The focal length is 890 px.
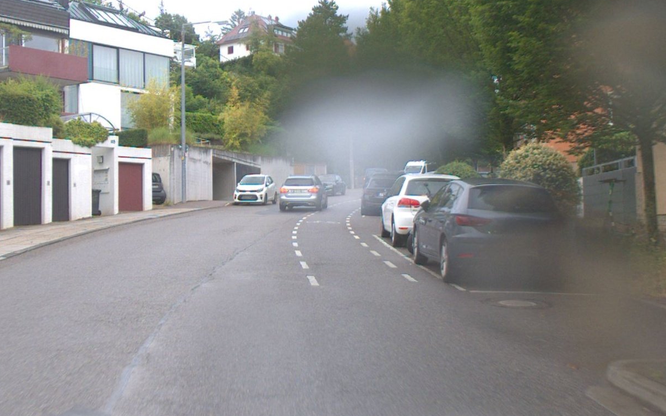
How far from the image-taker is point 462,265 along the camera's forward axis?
12.4m

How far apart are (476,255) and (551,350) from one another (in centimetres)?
411

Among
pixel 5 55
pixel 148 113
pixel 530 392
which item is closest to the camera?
pixel 530 392

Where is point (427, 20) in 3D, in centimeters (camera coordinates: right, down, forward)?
(235, -443, 2210)

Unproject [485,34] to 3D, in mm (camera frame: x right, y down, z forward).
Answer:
(2400, -2618, 14135)

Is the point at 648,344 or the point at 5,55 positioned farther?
the point at 5,55

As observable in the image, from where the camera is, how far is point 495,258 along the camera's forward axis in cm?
1213

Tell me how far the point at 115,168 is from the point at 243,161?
2246 cm

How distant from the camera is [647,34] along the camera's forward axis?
1295 cm

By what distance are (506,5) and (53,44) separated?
3548 centimetres

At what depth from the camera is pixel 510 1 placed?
12.7 m

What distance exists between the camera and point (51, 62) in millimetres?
40288

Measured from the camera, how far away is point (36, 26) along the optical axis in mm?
41697

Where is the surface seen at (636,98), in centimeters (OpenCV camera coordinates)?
(423, -147, 1274)

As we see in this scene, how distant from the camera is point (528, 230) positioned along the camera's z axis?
39.8 ft

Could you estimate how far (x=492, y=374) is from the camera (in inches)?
278

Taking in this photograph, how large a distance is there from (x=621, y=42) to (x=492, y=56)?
1934 mm

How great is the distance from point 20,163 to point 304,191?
13.1 metres

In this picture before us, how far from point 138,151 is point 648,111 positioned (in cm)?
2913

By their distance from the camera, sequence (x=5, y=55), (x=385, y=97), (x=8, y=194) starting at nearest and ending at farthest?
(x=8, y=194) < (x=385, y=97) < (x=5, y=55)

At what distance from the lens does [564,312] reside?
33.7ft

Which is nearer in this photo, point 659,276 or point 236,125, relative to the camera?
point 659,276

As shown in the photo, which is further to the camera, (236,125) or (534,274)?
(236,125)
